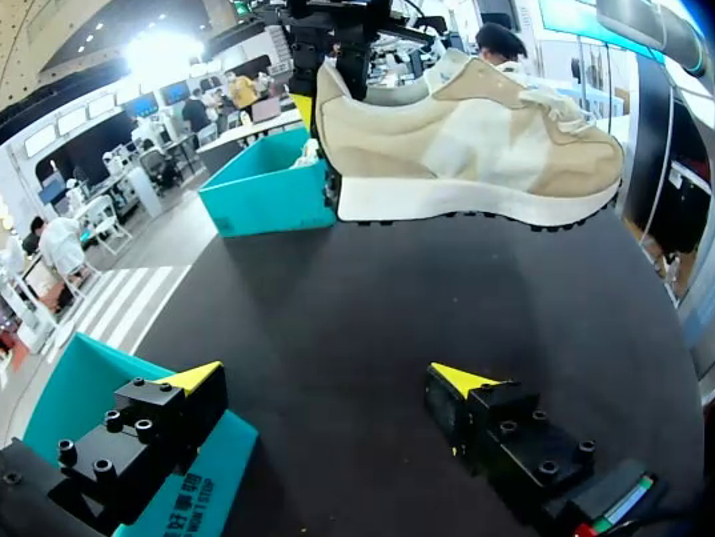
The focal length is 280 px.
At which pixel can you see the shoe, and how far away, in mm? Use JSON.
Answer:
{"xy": [477, 148], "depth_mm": 161}

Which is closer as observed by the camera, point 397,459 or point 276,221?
point 397,459

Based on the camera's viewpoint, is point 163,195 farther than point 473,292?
Yes

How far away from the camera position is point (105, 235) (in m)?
3.316

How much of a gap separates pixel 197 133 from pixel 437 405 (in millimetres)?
5391

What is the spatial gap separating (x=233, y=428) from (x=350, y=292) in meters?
0.256

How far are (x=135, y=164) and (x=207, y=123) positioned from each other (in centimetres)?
162.5

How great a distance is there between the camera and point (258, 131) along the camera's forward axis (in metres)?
2.008

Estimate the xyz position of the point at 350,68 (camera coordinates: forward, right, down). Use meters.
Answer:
(0.161, -0.001, -0.139)

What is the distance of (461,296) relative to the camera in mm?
378

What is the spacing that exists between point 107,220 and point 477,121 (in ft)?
14.913

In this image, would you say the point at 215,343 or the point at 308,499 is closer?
the point at 308,499

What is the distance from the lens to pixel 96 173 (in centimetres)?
364.3

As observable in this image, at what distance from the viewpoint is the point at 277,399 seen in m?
0.313

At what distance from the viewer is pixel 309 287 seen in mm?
453

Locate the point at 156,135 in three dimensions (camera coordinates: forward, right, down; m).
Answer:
(4.028, -3.877, -2.633)

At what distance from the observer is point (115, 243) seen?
3133 mm

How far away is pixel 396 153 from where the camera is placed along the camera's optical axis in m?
0.177
